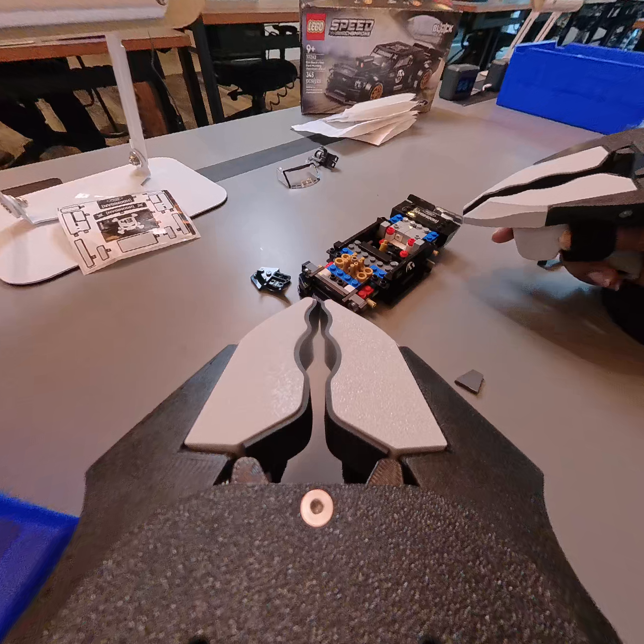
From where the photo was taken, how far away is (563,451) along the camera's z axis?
0.163m

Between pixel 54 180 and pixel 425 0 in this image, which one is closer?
pixel 54 180

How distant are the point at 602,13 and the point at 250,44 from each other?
529.3cm

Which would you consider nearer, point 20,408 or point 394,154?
point 20,408

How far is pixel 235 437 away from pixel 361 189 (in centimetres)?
36.1

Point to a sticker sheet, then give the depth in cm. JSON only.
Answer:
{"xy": [125, 226], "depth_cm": 26.6}

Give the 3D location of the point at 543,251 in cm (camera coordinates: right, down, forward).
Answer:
(17.2, -5.5, 21.1)

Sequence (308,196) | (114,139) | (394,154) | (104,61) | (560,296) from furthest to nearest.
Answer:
(114,139) > (104,61) > (394,154) > (308,196) > (560,296)

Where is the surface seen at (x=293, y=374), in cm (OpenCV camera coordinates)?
(-0.9, 1.6, 8.3)

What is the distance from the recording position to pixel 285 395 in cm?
7.5

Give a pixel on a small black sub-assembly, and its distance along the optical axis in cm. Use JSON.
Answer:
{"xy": [270, 277], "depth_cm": 24.3}

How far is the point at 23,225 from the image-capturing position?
27.7 cm

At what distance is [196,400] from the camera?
2.89 inches

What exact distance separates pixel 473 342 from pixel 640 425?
0.107 meters

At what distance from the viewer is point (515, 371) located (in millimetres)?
195

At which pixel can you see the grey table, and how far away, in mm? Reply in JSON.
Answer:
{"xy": [174, 331], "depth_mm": 209}

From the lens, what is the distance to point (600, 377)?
0.195 metres

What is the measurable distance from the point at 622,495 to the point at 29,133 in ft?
8.105

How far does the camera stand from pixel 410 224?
0.265 meters

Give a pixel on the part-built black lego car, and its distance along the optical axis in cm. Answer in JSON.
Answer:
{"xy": [376, 250], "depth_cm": 23.3}

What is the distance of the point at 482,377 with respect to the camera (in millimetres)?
190

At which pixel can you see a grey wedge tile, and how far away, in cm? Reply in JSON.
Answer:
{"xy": [470, 381], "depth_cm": 18.8}

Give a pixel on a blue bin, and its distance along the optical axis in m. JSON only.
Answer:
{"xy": [575, 83], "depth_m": 0.541}
